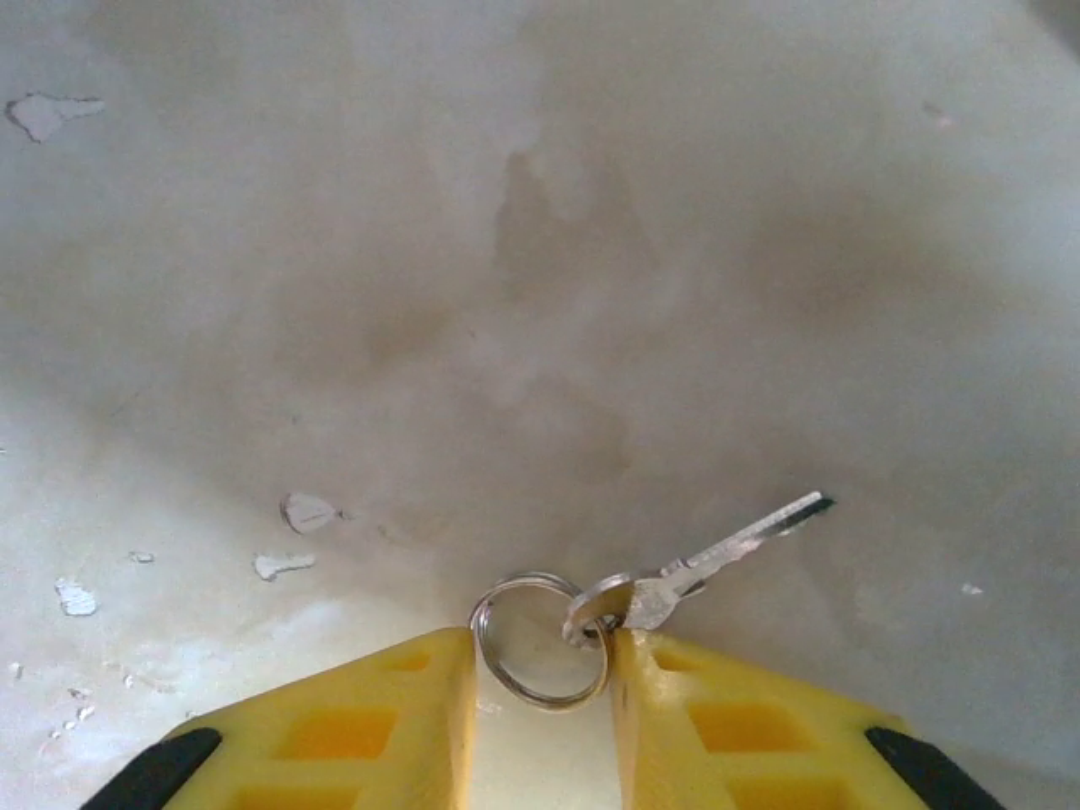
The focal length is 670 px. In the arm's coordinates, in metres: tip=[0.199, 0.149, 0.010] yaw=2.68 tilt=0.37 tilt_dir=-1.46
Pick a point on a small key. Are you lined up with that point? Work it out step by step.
Small key: at (635, 599)
Spot straight below the gripper: (551, 645)
Gap right in the picture ≈ 0.012 m
Gap up in the picture ≈ 0.008 m
Picture right, in the arm's axes = (cos(yaw), sin(yaw)) = (cos(2.68), sin(2.68)) = (-0.895, 0.445)
Picture up, in the arm's axes = (-sin(yaw), cos(yaw)) = (-0.445, -0.895)
Move = gap right × picture right + gap up × picture up = 0.012 × (-0.895, 0.445) + 0.008 × (-0.445, -0.895) = (-0.014, -0.002) m
New position = tip + move = (0.199, 0.149) + (-0.014, -0.002) = (0.185, 0.147) m
Distance to move = √((-0.014)² + (-0.002)²) = 0.014 m
Lined up (within 0.02 m)? 0.014 < 0.02, so yes
